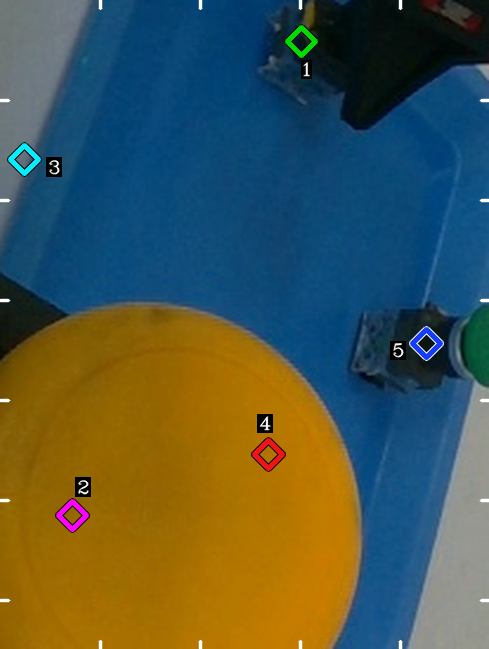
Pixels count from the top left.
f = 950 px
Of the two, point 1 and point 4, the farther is point 1.
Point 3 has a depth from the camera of 35.0 cm.
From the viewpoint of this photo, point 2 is 6.7 cm away.
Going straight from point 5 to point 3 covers 19.0 cm.
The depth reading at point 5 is 42.8 cm.
